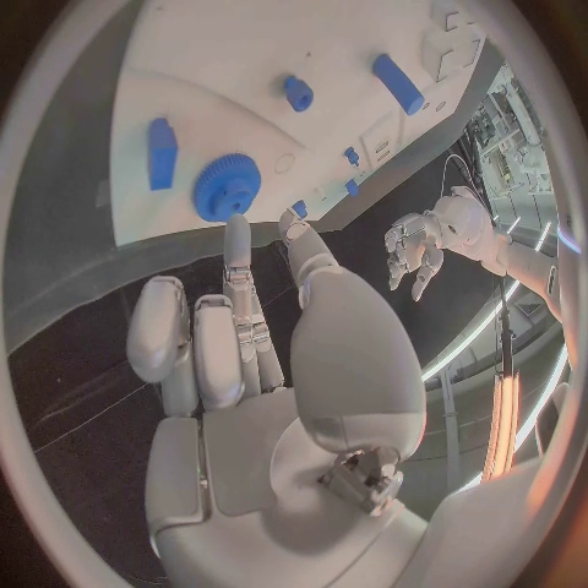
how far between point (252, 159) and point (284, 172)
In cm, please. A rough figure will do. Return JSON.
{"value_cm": 5}
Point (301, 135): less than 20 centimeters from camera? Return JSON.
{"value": true}
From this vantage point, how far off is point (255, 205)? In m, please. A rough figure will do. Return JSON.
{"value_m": 0.19}
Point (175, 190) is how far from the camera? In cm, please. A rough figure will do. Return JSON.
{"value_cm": 10}
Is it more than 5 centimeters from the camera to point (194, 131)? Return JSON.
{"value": true}
